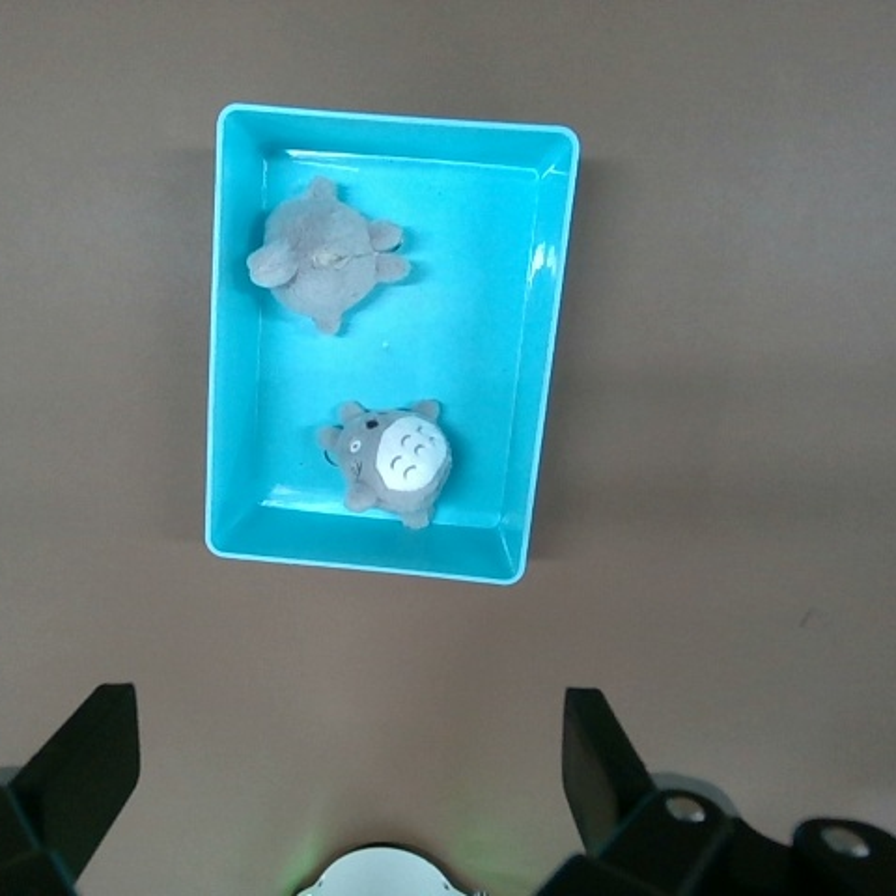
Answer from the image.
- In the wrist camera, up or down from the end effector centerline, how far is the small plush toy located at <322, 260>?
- 17.6 cm up
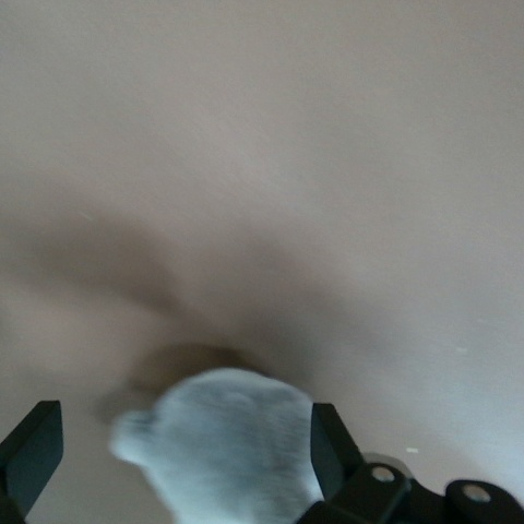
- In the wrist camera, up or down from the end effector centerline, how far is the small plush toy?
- 1.9 cm down
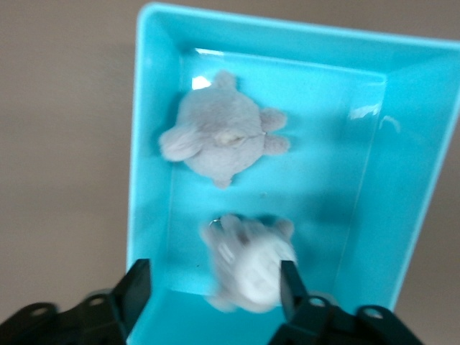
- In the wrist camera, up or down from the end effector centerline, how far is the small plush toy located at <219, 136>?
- 9.0 cm up
